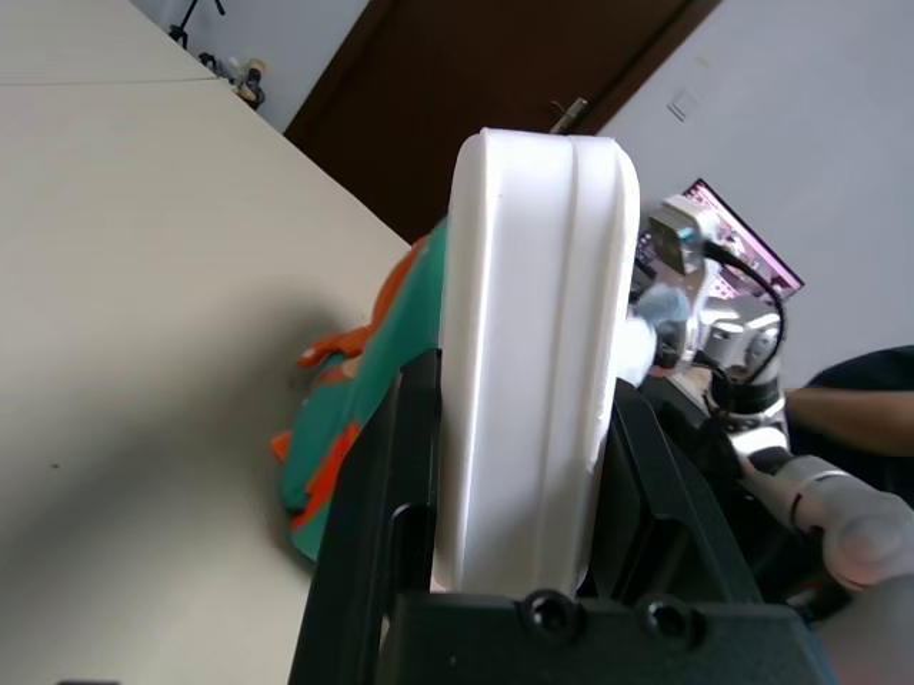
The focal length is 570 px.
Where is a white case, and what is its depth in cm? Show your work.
Location: (544, 206)
Opposite edges: (443, 356), (614, 372)
Apparent size = √((614 − 443)² + (372 − 356)²) = 172 px
Actual size ≈ 3.0 cm
Depth = focal length × actual size / apparent size = 570 × 3.0 / 172 = 9.9 cm
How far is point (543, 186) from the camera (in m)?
0.091
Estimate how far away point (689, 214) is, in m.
0.371
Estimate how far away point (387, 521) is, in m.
0.078
